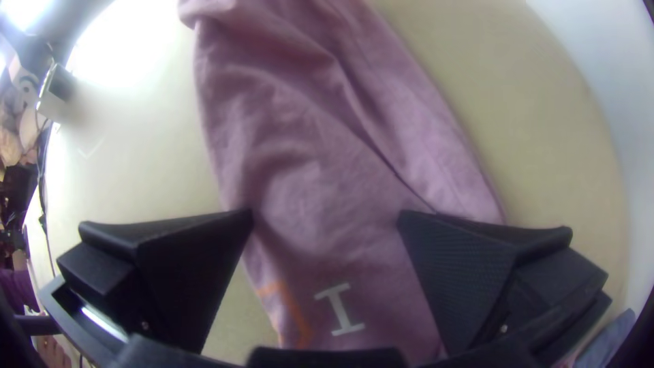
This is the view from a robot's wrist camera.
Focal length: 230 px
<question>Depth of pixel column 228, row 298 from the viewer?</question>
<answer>Approximately 111 millimeters.</answer>
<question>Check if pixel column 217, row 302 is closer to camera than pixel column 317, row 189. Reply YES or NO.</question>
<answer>YES</answer>
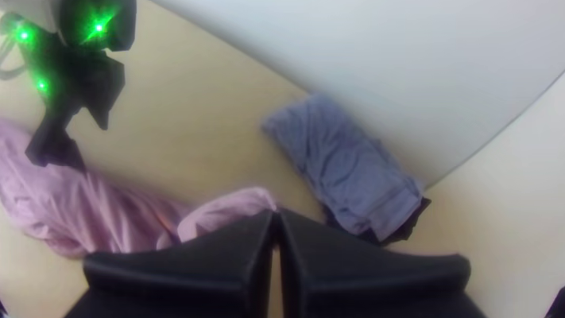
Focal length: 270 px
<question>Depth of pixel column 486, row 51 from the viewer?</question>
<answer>Approximately 525 millimeters.</answer>
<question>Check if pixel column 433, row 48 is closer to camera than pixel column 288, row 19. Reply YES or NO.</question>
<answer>YES</answer>
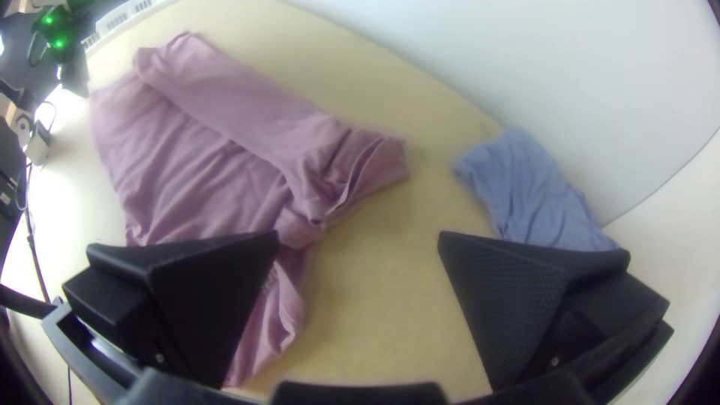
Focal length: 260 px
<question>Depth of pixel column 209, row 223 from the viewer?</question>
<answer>Approximately 247 millimeters.</answer>
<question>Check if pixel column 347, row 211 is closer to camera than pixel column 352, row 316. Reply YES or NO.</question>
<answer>NO</answer>
